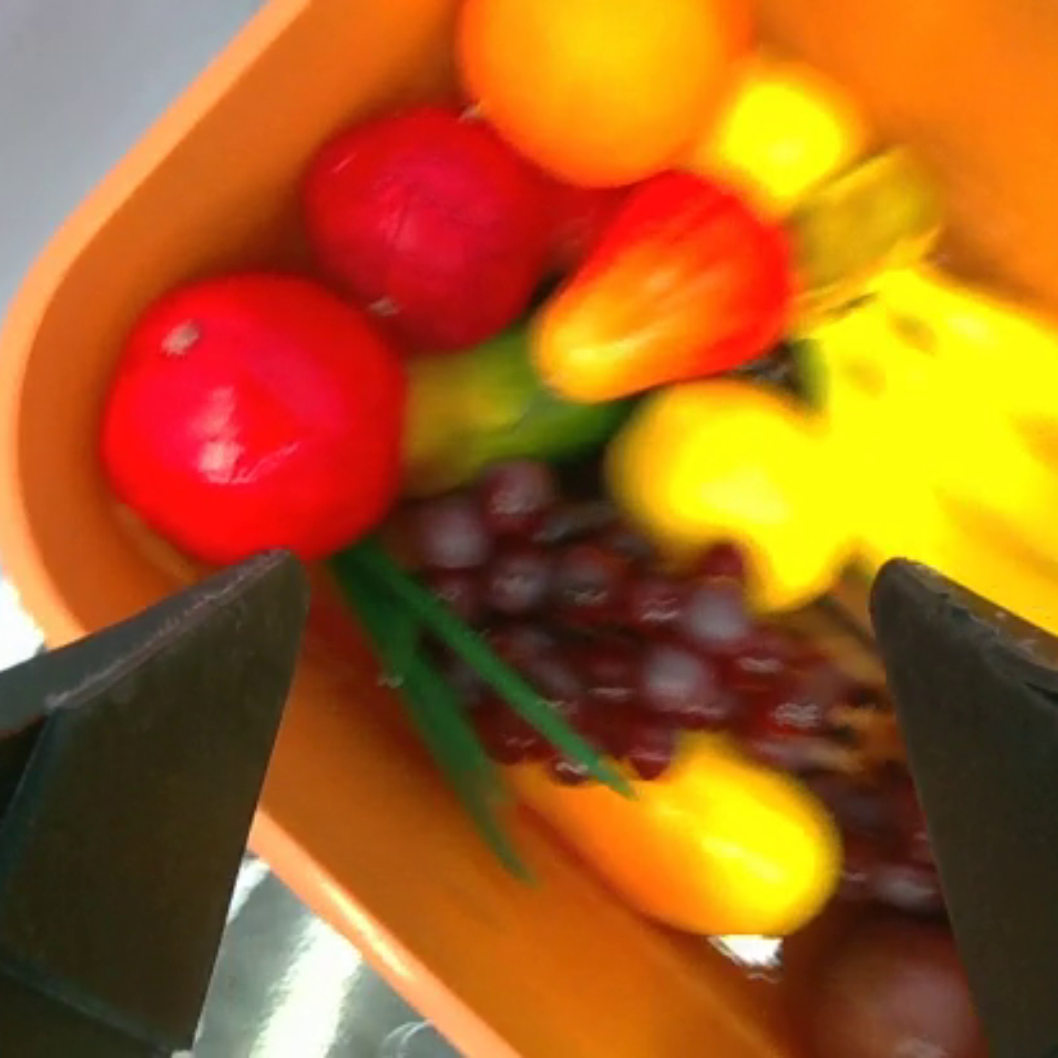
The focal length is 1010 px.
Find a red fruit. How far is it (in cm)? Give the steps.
Position in the image: (252, 422)
Edge pixels: (104, 417), (401, 417)
Size in the image = 401 - 104 = 297 px
Real size ≈ 7.2 cm
Distance from the camera = focal length × real size / size in the image = 1010 × 7.2 / 297 = 24.5 cm
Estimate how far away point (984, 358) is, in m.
0.330
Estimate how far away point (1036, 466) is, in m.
0.311
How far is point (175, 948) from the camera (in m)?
0.105
